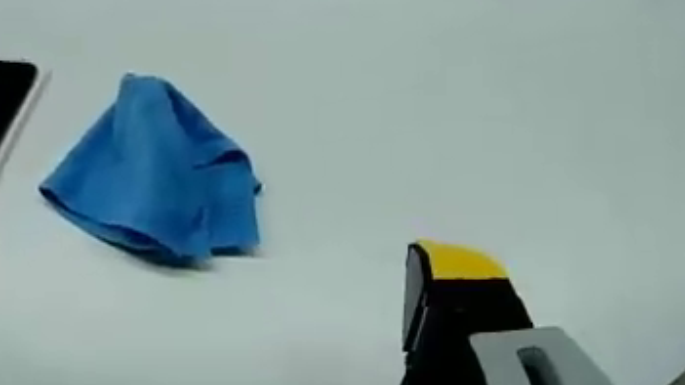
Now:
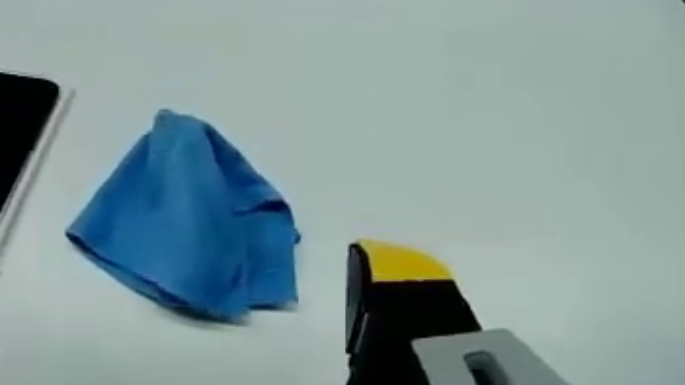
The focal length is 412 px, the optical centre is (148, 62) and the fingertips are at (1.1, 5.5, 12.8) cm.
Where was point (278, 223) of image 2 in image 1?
[236, 173]
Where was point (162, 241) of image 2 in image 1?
[127, 192]
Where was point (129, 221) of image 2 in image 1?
[97, 176]
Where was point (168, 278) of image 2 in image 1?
[132, 224]
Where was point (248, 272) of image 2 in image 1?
[209, 215]
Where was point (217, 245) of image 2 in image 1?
[178, 194]
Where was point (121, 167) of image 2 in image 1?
[92, 129]
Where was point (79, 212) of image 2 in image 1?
[52, 169]
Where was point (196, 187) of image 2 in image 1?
[157, 141]
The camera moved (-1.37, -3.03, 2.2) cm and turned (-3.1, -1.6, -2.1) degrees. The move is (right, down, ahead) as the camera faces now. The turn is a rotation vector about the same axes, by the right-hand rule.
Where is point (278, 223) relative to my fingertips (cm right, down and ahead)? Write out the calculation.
In image 1: (236, 173)
Lens distortion: too large to triangulate
Depth ≈ 18.0 cm
Right of the camera ≈ 6.2 cm
Down from the camera ≈ 7.7 cm
Offset = (right, down, depth) - fingertips = (6.2, 7.7, 18.0) - (1.1, 5.5, 12.8) = (5.1, 2.2, 5.2) cm
Would closing now pinch that exact spot? no
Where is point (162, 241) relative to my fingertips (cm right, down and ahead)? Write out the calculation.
In image 1: (127, 192)
Lens distortion: too large to triangulate
Depth ≈ 17.4 cm
Right of the camera ≈ 0.7 cm
Down from the camera ≈ 8.1 cm
Offset = (right, down, depth) - fingertips = (0.7, 8.1, 17.4) - (1.1, 5.5, 12.8) = (-0.4, 2.6, 4.6) cm
Would closing now pinch that exact spot? no
